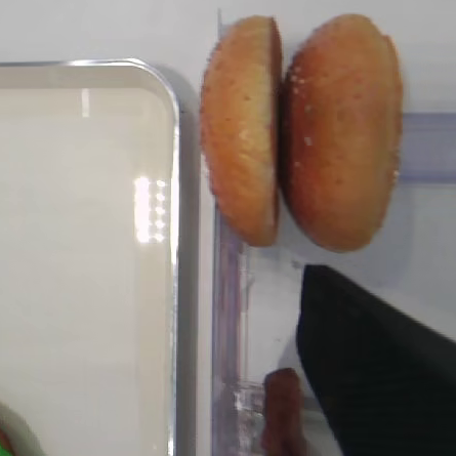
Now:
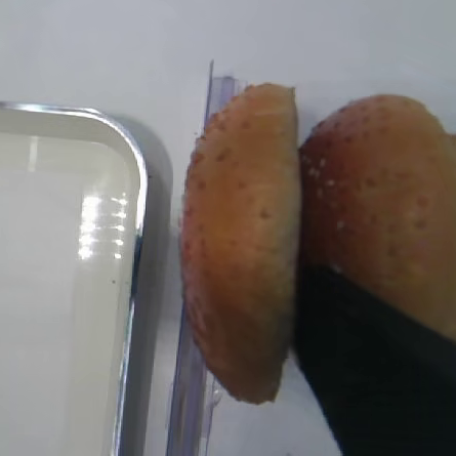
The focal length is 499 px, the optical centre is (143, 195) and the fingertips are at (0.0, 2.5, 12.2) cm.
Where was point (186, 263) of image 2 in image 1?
[203, 146]
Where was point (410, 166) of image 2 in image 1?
[351, 59]
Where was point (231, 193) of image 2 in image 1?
[225, 89]
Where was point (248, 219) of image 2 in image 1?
[237, 103]
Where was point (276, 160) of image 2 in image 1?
[254, 63]
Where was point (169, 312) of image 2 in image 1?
[206, 216]
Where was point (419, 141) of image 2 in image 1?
[357, 41]
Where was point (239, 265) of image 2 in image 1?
[233, 134]
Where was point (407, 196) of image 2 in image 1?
[348, 78]
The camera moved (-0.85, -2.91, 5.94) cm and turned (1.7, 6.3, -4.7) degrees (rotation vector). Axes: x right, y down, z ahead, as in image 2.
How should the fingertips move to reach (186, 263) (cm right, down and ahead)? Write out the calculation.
Same point in image 1: (203, 146)
Lens distortion: small
Without the rotation = (203, 146) rotated by (-1.7, -6.3, 4.7) degrees = (151, 164)
Shift in y = 164 - 263 = -99 px
Pixels from centre = 164 - 195 = -31 px
Depth = (focal length * move down - pixels from centre * move ahead) / shift = (499 * (-2.91) - (-31) * 5.94) / (-99) = (-1452.09 - (-184.14)) / (-99) = -1267.95 / (-99) = 12.8 cm
Right of the camera = (x - centre x) * depth / focal length = (186 - 143) * 12.8 / 499 = 1.1 cm
Down from the camera = (y - centre y) * depth / focal length = (263 - 195) * 12.8 / 499 = 1.7 cm
From the fingertips = (right, down, depth) - fingertips = (1.1, 1.7, 12.8) - (0.0, 2.5, 12.2) = (1.1, -0.8, 0.6) cm
Between the fingers? maybe
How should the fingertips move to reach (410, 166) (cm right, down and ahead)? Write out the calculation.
Same point in image 1: (351, 59)
Lens distortion: small
Without the rotation = (351, 59) rotated by (-1.7, -6.3, 4.7) degrees = (297, 94)
Shift in x = 297 - 410 = -113 px
Pixels from centre = 297 - 143 = 154 px
Depth = (focal length * move right - pixels from centre * move ahead) / shift = (499 * (-0.85) - 154 * 5.94) / (-113) = (-424.15 - 914.76) / (-113) = -1338.91 / (-113) = 11.8 cm
Right of the camera = (x - centre x) * depth / focal length = (410 - 143) * 11.8 / 499 = 6.3 cm
Down from the camera = (y - centre y) * depth / focal length = (166 - 195) * 11.8 / 499 = -0.7 cm
From the fingertips = (right, down, depth) - fingertips = (6.3, -0.7, 11.8) - (0.0, 2.5, 12.2) = (6.3, -3.2, -0.4) cm
Between the fingers? no
